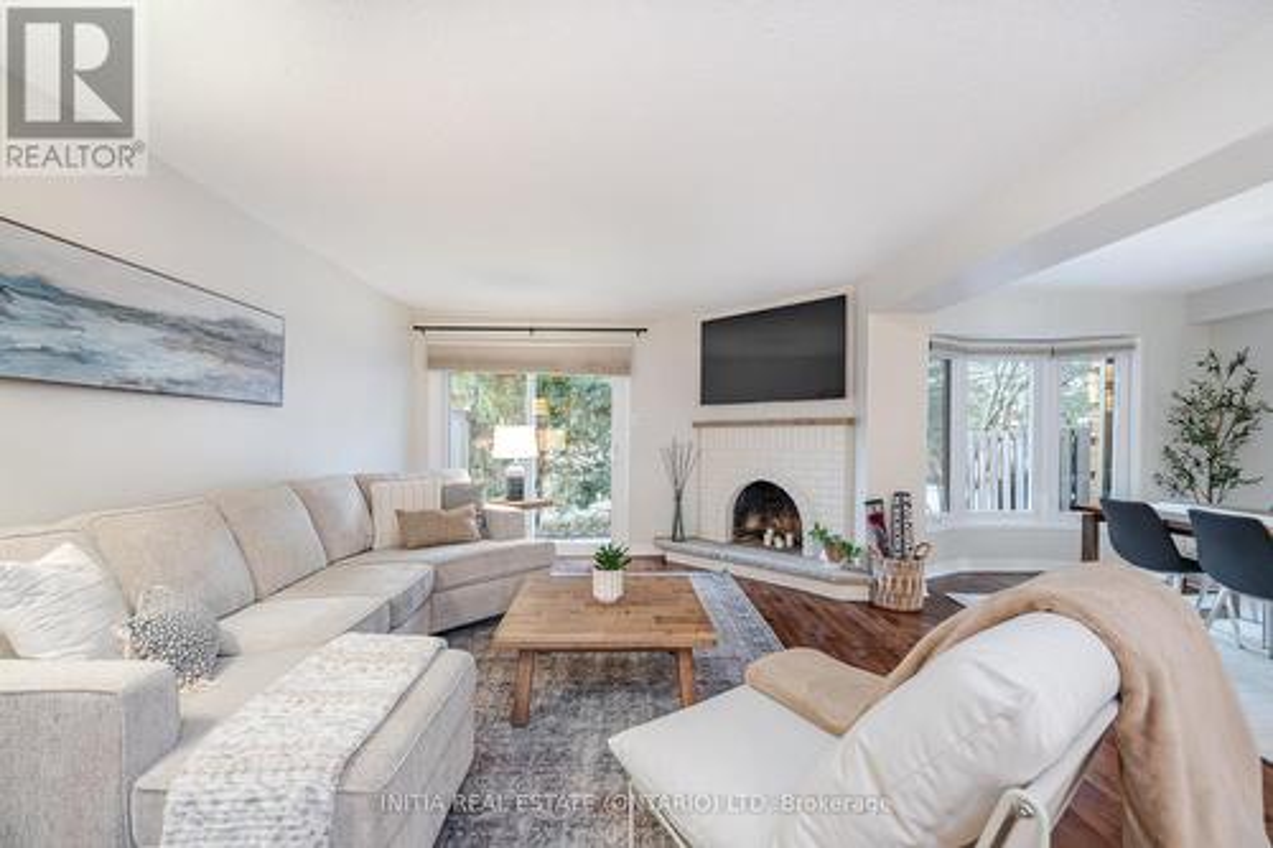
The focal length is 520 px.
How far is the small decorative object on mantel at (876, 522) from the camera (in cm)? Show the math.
Edges: (876, 498), (882, 554)
True span ~ 39.8 cm
Span in pixels = sqrt((882 - 876)**2 + (554 - 498)**2) = 56 px
Depth = focal length * true span / span in pixels = 520 * 39.8 / 56 = 369.6 cm
